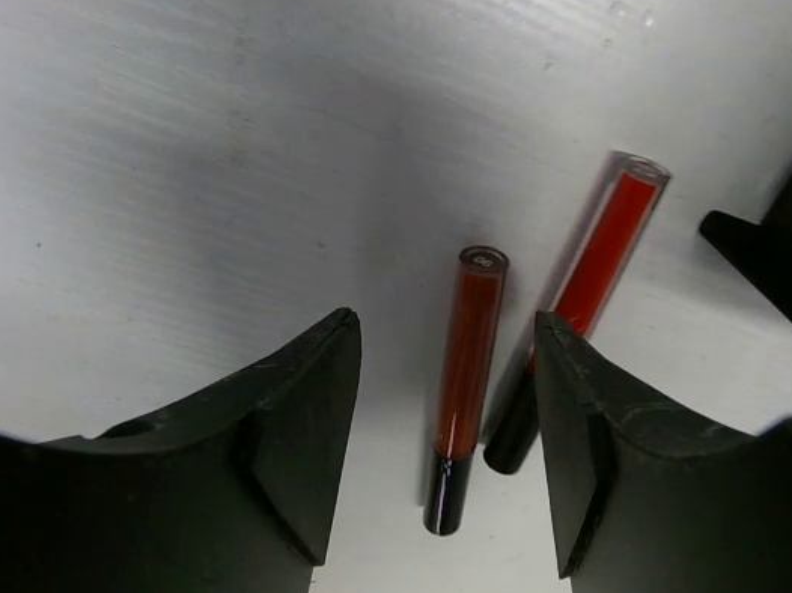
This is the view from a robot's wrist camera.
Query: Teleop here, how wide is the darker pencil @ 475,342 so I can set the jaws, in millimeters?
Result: 12 mm
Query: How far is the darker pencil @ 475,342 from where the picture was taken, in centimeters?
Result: 16 cm
